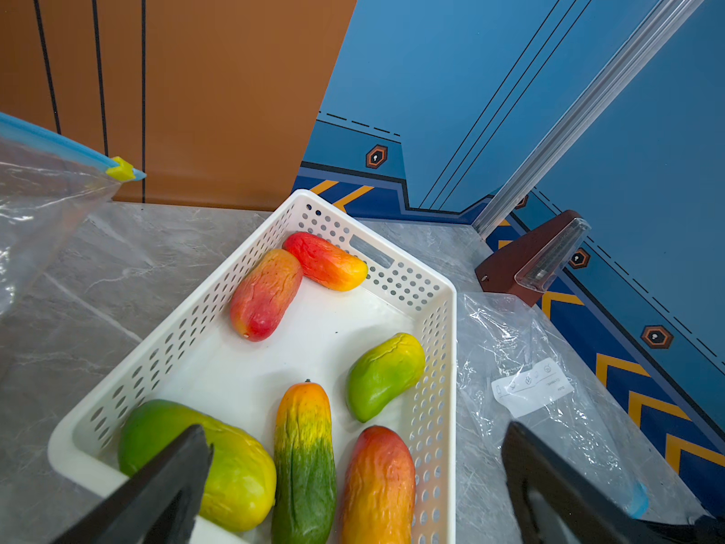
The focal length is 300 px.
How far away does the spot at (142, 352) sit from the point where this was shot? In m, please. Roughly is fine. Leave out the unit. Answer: 0.20
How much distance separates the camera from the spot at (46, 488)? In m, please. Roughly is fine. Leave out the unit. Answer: 0.20
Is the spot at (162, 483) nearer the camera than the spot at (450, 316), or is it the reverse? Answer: spot at (162, 483)
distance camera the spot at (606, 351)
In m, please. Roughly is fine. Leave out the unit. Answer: 0.68
